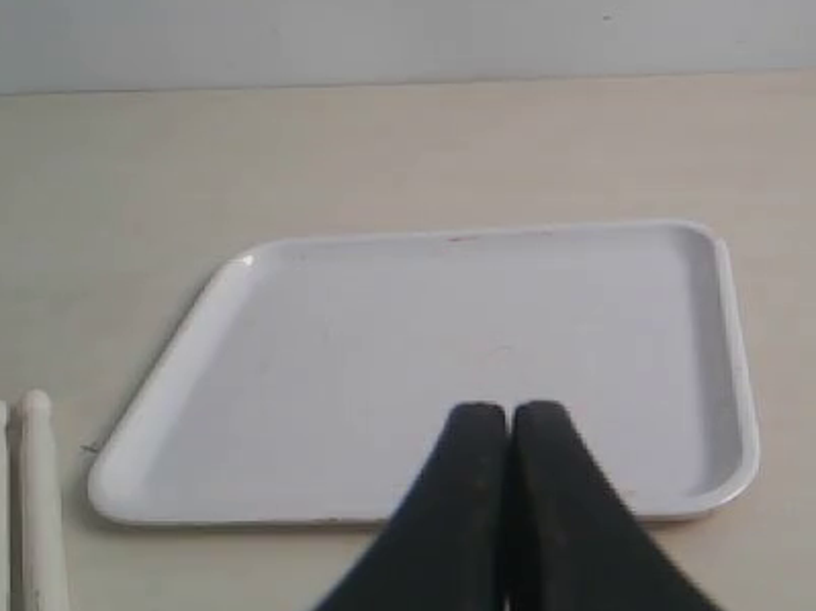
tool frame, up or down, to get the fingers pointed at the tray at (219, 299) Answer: Down.
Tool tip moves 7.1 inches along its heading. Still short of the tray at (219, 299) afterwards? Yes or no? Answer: Yes.
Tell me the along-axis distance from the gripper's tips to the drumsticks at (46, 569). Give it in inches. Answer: 8.1 inches.
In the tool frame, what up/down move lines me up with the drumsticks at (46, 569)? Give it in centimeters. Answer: Down: 18.8 centimeters.
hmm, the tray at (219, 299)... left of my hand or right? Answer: Left.
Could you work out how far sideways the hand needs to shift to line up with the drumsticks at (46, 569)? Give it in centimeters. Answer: Left: 16.8 centimeters.
